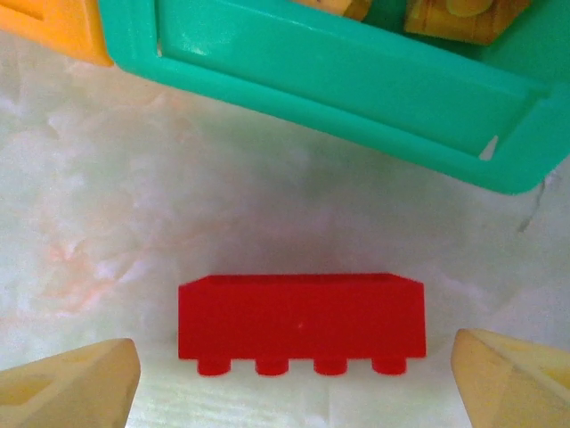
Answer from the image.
Aligning with the long red brick at pixel [301, 316]. Lateral correction? Vertical correction? Answer in a sentence.
For a straight-on approach to the long red brick at pixel [301, 316], shift the end effector 0.2cm to the right and 1.1cm up.
The long red brick at pixel [301, 316] is how far from the camera? Answer in a sentence.
The camera is separated from the long red brick at pixel [301, 316] by 8.8cm.
